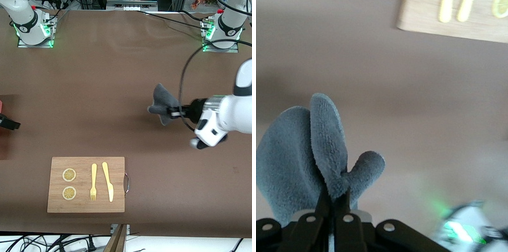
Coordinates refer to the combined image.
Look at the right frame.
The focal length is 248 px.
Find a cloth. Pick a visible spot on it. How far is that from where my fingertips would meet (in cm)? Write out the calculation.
Where the fingertips would meet: pixel (335, 199), depth ≈ 16.4 cm
Cloth: pixel (298, 157), depth ≈ 15.0 cm
Ahead = object depth − fingertip depth = 15.0 − 16.4 = -1.4 cm
Right of the fingertips ≈ -2.2 cm
Down from the fingertips ≈ -3.1 cm
Distance = √(ahead² + right² + down²) = √((-1.4)² + (-2.2)² + (-3.1)²) = 4.1 cm
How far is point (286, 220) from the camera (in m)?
0.136
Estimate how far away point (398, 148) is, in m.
0.638
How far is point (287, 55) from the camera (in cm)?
42.7
